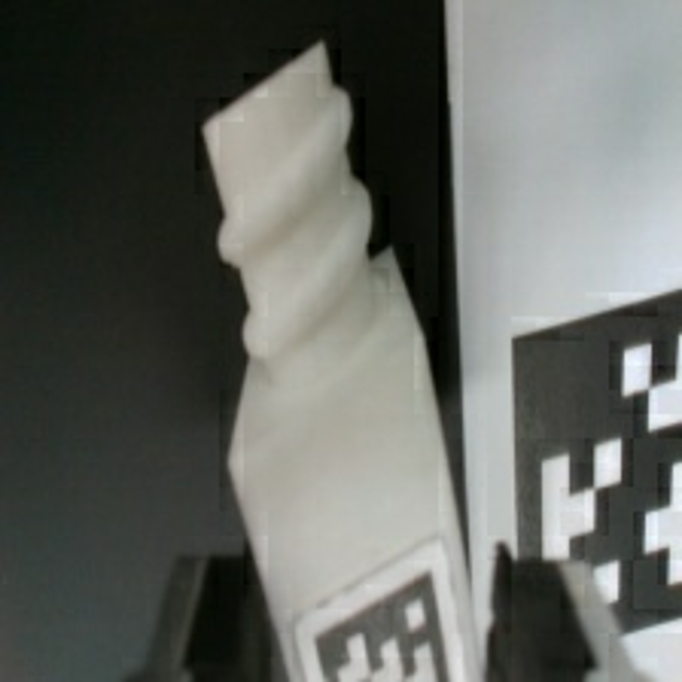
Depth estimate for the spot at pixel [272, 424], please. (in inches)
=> 3 inches
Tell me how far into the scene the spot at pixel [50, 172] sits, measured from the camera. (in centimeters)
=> 9 centimeters
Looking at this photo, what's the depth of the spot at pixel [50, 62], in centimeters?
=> 9 centimeters
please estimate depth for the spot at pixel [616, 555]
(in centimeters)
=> 11 centimeters
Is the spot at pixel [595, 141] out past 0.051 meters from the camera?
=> yes
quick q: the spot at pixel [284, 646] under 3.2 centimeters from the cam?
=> no
